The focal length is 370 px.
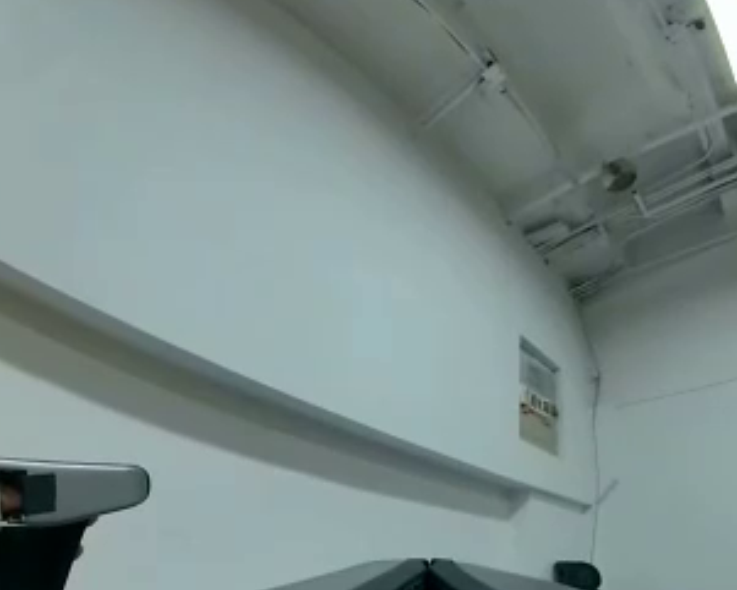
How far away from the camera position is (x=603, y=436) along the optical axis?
184.0 cm

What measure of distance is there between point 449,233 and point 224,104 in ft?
3.333

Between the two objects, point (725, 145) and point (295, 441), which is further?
point (725, 145)

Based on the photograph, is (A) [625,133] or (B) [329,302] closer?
(B) [329,302]

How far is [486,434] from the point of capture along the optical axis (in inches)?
50.22

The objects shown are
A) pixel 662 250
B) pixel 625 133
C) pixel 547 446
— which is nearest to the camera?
pixel 547 446

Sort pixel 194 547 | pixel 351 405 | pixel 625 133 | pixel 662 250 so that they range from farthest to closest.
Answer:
1. pixel 662 250
2. pixel 625 133
3. pixel 351 405
4. pixel 194 547

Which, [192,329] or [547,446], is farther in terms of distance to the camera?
[547,446]

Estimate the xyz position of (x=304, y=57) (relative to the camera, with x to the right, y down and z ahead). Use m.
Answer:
(-0.291, -1.018, 1.528)

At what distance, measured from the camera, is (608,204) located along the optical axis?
6.381 ft

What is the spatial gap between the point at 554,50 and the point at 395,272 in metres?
1.430

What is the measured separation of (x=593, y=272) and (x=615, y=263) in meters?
0.175

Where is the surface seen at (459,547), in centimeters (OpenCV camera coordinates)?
(32.8, 96.4, 116.7)

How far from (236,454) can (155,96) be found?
1.046m

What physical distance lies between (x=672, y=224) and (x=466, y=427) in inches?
85.53

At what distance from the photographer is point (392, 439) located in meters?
1.073

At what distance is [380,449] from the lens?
1165 millimetres

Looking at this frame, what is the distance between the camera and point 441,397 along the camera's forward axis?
1217 millimetres

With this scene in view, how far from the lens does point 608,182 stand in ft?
5.193

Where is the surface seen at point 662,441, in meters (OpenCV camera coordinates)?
(1.632, 0.758, 1.534)

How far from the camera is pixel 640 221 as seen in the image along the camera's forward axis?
1.927 meters

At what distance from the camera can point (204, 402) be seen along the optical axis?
91.5 centimetres

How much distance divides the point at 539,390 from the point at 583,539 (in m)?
0.913
